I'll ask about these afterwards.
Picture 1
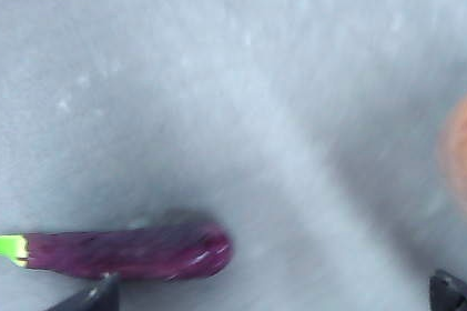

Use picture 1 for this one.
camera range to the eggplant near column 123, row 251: 35.8 cm
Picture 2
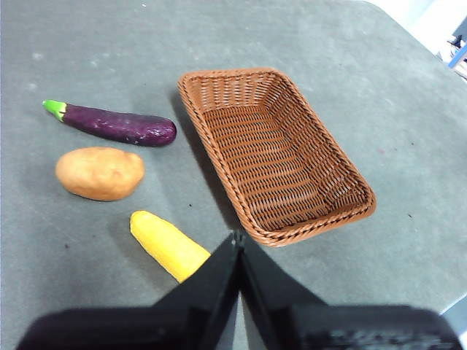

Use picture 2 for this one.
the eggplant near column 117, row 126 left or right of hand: left
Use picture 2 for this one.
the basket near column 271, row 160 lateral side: right
